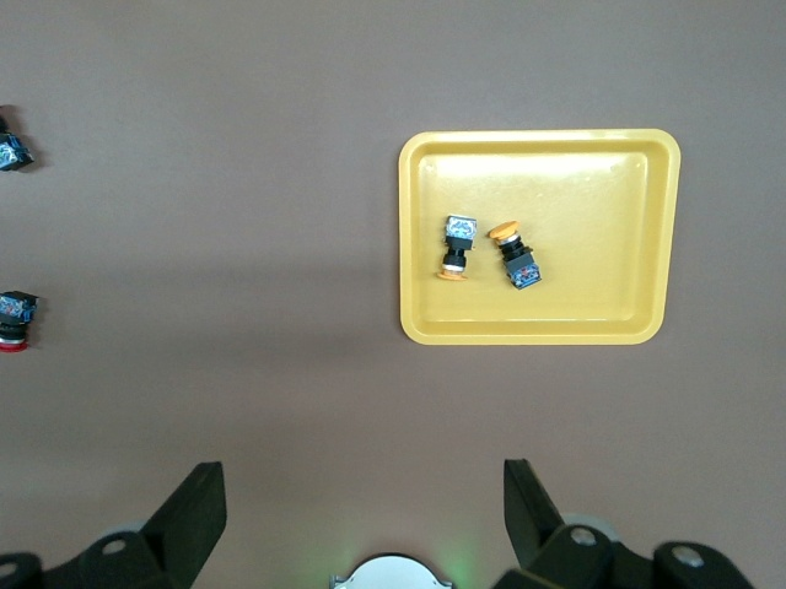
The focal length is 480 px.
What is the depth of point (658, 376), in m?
0.643
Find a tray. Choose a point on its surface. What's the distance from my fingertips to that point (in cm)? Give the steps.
Where the fingertips would meet: at (364, 469), depth ≈ 16.4 cm
Tray: at (528, 334), depth ≈ 61.6 cm
Forward = object depth - fingertip depth = 61.6 - 16.4 = 45.2 cm
Right of the fingertips ≈ 18.3 cm
Down from the fingertips ≈ -1.1 cm
Distance = √(forward² + right² + down²) = √(45.2² + 18.3² + (-1.1)²) = 48.8 cm
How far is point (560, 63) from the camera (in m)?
0.564
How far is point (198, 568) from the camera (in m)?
0.128
